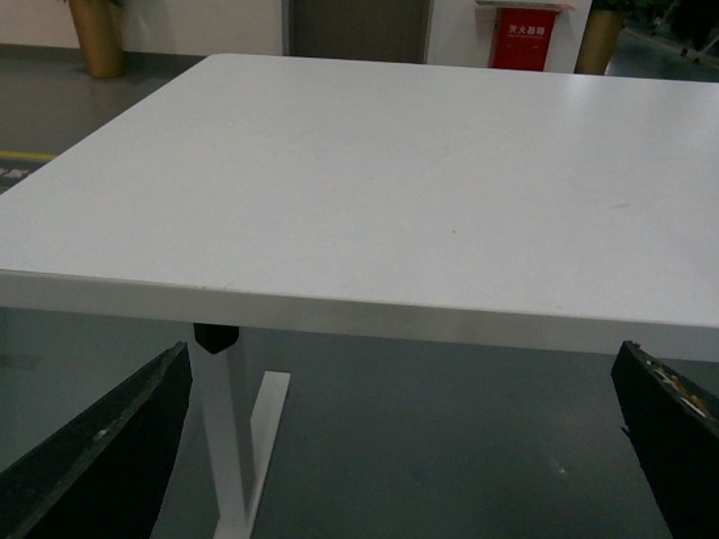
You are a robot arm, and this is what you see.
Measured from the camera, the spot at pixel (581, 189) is 0.450 m away.
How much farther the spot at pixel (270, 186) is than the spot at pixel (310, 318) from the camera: 0.120 m.
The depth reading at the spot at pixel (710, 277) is 0.338 m.
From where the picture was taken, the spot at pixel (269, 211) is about 0.381 m away.
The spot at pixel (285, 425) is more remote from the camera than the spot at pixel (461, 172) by 0.620 m.
